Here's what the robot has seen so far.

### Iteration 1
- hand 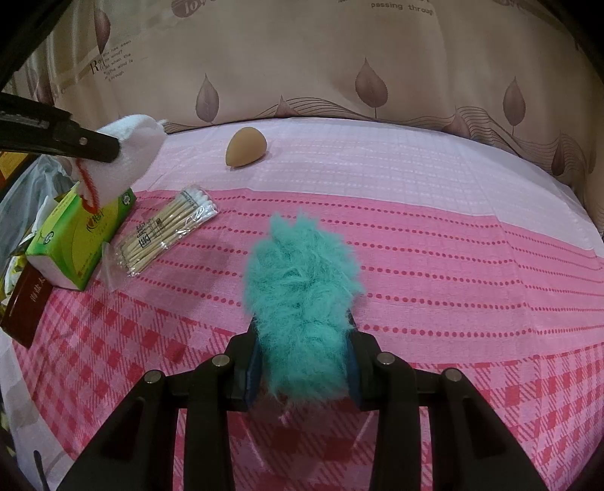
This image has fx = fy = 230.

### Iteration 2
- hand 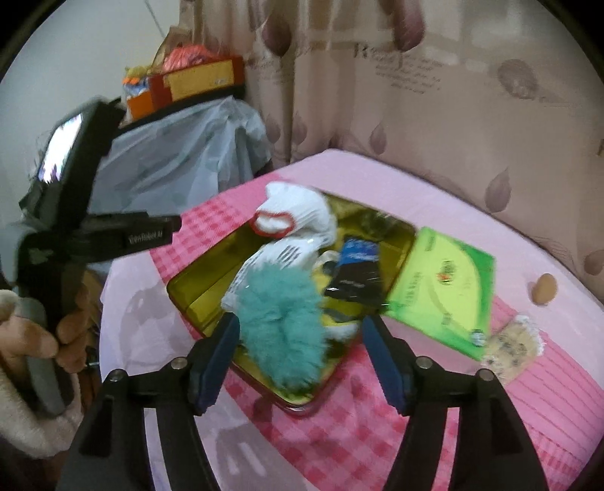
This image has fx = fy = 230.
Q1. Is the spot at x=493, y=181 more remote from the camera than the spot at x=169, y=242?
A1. Yep

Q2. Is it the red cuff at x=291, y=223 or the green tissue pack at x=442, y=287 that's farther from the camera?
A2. The red cuff

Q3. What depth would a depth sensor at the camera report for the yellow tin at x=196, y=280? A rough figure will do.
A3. 0.23m

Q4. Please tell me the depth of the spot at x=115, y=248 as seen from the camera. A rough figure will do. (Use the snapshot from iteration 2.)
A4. 0.10m

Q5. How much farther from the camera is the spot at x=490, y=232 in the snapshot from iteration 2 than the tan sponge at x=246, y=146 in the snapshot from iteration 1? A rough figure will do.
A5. 0.08m

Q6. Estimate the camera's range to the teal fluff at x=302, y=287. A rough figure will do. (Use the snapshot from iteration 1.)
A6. 0.11m

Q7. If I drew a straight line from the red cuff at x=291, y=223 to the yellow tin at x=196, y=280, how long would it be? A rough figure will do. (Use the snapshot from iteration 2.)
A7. 0.12m

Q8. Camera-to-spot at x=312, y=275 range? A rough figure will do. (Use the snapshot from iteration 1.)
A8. 0.11m

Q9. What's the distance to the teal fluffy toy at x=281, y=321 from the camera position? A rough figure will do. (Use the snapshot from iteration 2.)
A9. 0.16m

